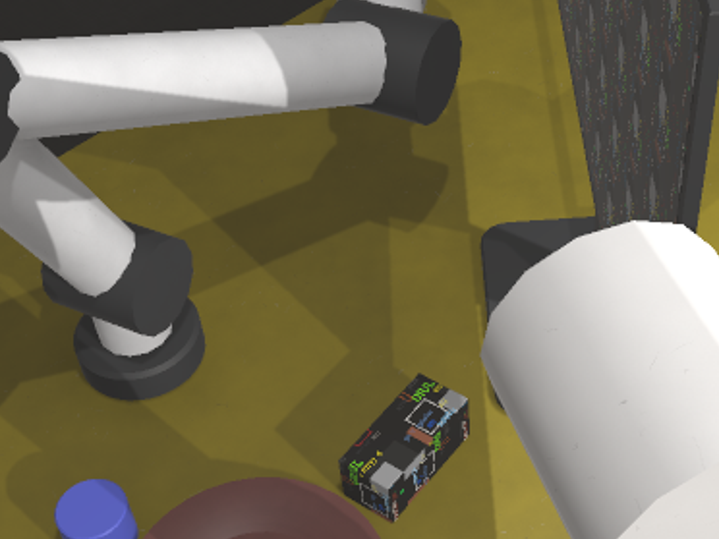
From this vantage point, how far off is the box at pixel [404, 447]?
100.2 centimetres

How far is it from the cylinder at pixel [95, 524] over to the box at pixel [404, 447]?
23.9 centimetres

Could you work out the distance between the point at [163, 290] and the point at [103, 510]?
18.4 centimetres

camera to the point at [126, 275] distance pls
102.8 centimetres

How far away from the viewer does the cylinder at pixel [95, 524] sit?
98.0 centimetres

I'd like the distance from the camera to the point at [103, 510].
98.8 centimetres

The point at [401, 114] is how far from the camera?
105.7 centimetres

Distance, the point at [505, 454] to the point at [126, 275]?
32.8 centimetres

